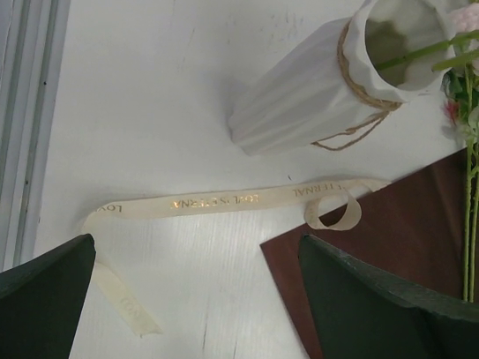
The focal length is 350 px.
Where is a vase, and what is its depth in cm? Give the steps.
Pixel: (301, 104)
Edges: (317, 30), (362, 124)
Apparent size = √((362 − 317)² + (124 − 30)²) = 104 px
Physical size ≈ 7.3 cm
Distance from the camera = focal length × physical size / apparent size = 350 × 7.3 / 104 = 24.6 cm
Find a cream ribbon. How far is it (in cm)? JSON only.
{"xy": [213, 202], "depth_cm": 42.1}
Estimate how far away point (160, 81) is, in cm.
41.0
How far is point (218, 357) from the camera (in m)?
0.425
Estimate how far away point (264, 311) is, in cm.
43.5
